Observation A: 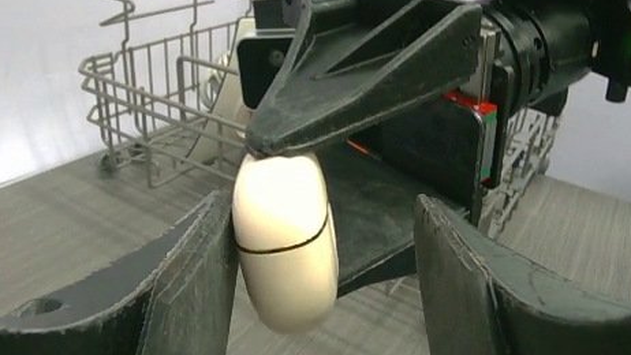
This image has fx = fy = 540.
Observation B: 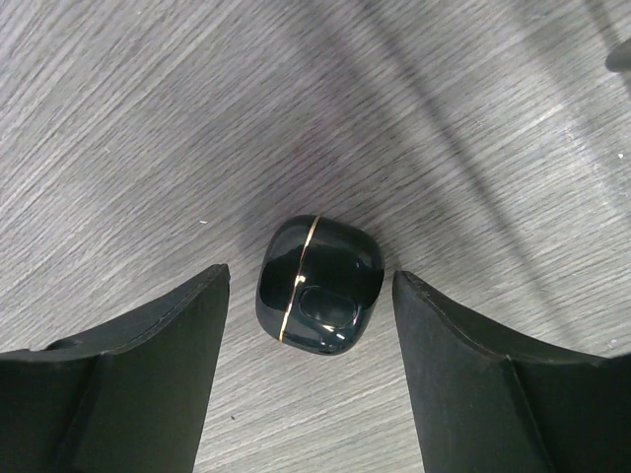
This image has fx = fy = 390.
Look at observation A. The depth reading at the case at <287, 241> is 122 millimetres.
